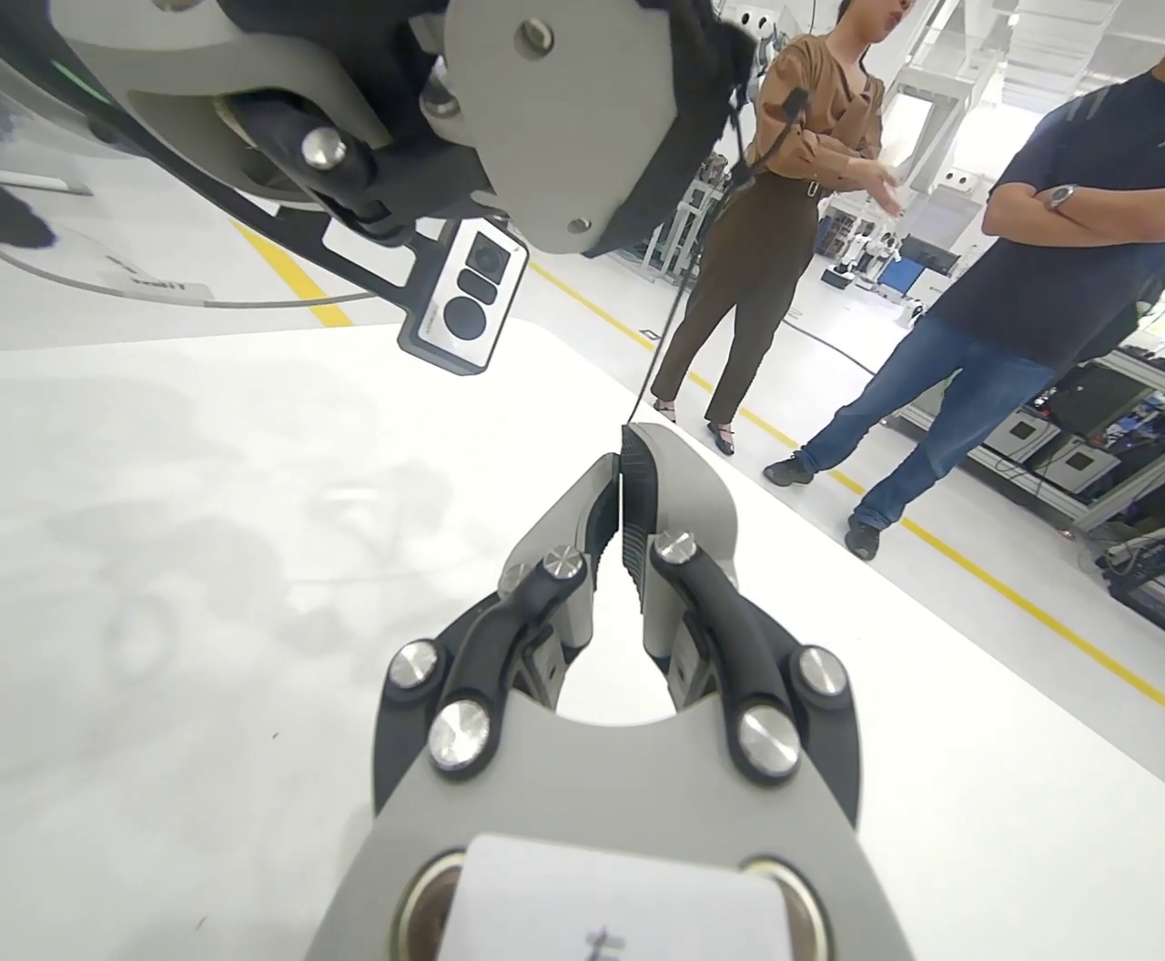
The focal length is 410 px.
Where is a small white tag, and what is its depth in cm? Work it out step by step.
Location: (528, 899)
Endpoints: (454, 898), (782, 898)
Apparent size = 782 − 454 = 328 px
Real size ≈ 3.5 cm
Depth = focal length × real size / apparent size = 410 × 3.5 / 328 = 4.4 cm
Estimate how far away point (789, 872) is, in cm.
4.6
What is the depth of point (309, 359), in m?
0.34
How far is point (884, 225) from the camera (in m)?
5.22
